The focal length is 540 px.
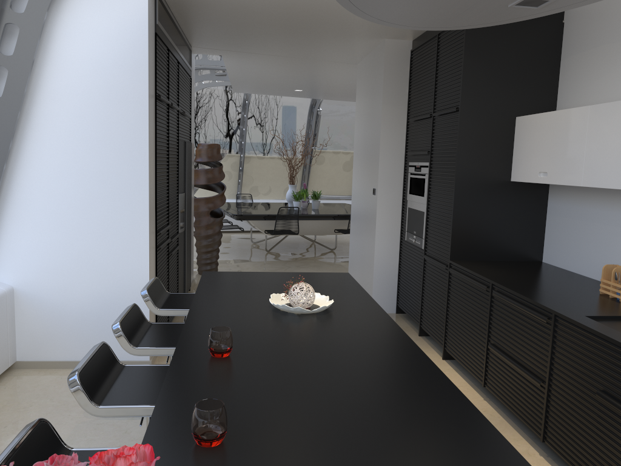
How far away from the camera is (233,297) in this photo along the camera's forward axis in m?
2.98

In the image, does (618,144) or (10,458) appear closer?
(10,458)

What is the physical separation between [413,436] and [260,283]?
6.43 feet

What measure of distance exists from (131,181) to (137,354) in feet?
6.02

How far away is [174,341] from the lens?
2.57 m

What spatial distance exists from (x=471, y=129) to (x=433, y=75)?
0.88m

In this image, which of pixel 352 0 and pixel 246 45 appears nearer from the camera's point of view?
pixel 352 0

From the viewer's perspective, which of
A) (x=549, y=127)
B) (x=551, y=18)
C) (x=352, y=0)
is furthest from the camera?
(x=551, y=18)

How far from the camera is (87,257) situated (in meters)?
4.00

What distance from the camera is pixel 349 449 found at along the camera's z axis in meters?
1.44

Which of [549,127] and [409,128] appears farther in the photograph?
[409,128]

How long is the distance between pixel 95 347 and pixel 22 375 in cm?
225

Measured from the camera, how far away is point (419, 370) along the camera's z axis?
2009 mm

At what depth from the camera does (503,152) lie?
437 centimetres

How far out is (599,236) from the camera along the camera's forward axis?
3.82 m

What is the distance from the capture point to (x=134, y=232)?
4.01 metres

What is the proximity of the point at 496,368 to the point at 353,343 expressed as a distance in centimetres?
176

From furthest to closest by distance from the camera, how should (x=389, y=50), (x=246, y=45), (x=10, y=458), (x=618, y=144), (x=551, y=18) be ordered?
1. (x=246, y=45)
2. (x=389, y=50)
3. (x=551, y=18)
4. (x=618, y=144)
5. (x=10, y=458)

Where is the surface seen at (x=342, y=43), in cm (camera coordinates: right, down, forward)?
(34, -205, 580)

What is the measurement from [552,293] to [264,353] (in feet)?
6.87

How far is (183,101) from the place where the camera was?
5665 millimetres

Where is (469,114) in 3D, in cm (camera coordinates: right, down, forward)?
(127, -94, 429)

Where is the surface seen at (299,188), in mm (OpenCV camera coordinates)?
(-268, -1065, 12844)
